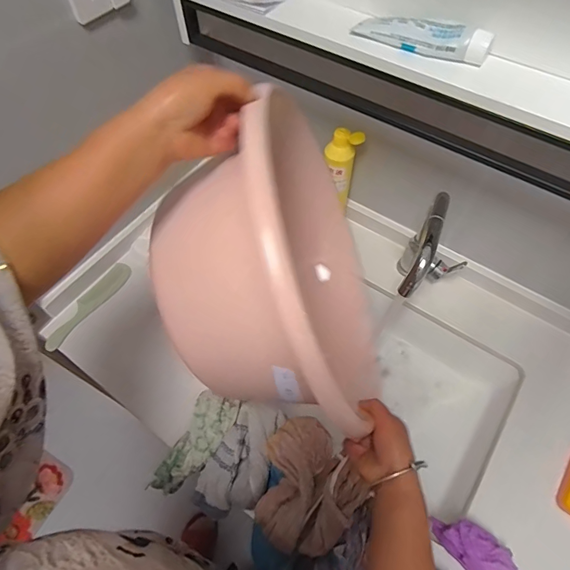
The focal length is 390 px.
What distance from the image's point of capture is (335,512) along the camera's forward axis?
0.49 m

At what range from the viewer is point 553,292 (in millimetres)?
722

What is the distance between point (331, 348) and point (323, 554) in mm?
365

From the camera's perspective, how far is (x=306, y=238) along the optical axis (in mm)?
655

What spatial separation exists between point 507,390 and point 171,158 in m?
0.70

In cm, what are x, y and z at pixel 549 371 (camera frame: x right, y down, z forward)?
(49.4, 16.2, 73.0)

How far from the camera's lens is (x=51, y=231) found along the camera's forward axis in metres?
0.32

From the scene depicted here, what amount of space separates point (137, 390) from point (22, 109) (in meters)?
0.57

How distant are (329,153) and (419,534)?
1.875ft

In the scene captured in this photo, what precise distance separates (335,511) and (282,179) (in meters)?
0.45

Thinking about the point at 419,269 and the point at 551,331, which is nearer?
the point at 419,269

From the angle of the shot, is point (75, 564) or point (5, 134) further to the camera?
point (5, 134)

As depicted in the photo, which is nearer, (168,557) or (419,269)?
(168,557)

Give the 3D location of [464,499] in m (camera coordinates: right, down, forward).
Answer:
(0.284, 0.340, 0.618)

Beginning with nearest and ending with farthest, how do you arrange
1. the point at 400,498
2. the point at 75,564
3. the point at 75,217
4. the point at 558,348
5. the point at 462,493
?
the point at 75,564, the point at 75,217, the point at 400,498, the point at 462,493, the point at 558,348

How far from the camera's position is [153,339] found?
862mm

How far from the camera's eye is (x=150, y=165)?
34.2 cm

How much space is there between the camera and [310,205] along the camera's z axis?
618 mm

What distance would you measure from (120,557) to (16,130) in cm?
66.8

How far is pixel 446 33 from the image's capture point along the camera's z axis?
1.509 ft

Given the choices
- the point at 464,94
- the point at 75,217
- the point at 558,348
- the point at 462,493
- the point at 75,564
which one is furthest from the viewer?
the point at 558,348

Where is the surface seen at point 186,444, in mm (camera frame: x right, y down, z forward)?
(-150, 242, 593)

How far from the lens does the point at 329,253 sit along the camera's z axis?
70.5 centimetres
